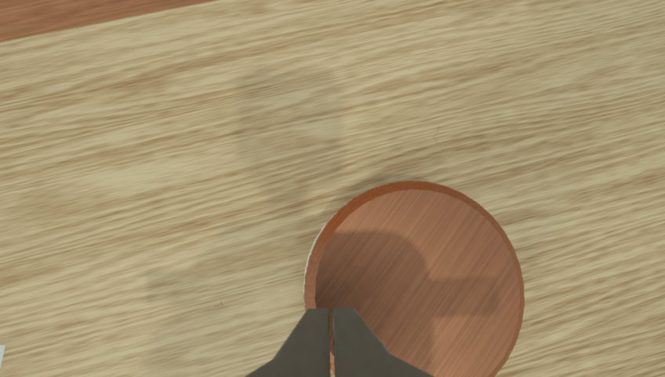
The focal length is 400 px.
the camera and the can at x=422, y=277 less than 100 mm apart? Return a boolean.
false
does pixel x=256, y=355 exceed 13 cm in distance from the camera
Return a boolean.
true
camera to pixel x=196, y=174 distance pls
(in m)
Maybe 0.18 m.
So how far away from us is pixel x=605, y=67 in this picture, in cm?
Estimated at 21 cm.
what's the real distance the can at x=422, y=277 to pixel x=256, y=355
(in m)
Around 0.08 m.
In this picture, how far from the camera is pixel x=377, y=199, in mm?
Around 153 mm.
